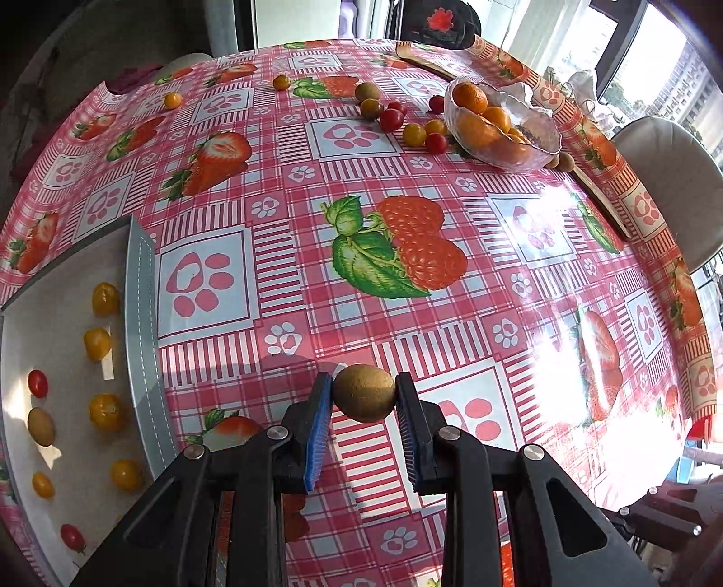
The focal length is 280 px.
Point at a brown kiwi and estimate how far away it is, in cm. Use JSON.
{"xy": [362, 388], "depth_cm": 10.8}
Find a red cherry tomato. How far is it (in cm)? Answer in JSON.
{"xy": [390, 119], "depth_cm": 20.8}
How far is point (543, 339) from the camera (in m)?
0.157
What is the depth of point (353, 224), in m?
0.173
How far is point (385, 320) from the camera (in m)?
0.151
